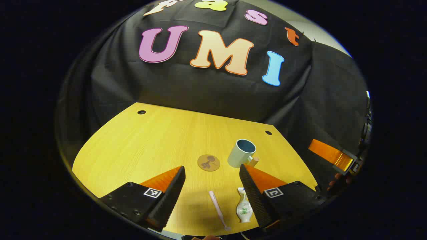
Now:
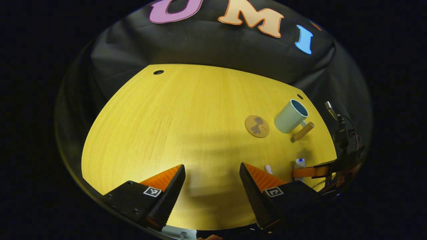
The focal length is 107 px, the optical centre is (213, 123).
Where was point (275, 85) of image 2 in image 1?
[242, 125]
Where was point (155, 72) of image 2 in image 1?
[139, 112]
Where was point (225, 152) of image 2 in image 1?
hidden
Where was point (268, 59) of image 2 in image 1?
[235, 101]
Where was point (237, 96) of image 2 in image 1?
[197, 138]
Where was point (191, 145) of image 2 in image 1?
[152, 172]
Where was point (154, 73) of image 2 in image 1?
[138, 112]
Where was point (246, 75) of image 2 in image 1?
[214, 117]
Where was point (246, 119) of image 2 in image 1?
[199, 157]
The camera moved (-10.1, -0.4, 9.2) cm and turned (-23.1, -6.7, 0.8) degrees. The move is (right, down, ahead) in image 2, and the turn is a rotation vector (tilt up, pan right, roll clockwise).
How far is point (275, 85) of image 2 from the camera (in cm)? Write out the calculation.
Same point in image 1: (242, 125)
Lens distortion: too large to triangulate
Estimated depth ≈ 51.3 cm
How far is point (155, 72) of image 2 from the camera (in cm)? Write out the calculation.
Same point in image 1: (139, 112)
Lens distortion: too large to triangulate
Estimated depth ≈ 41.8 cm
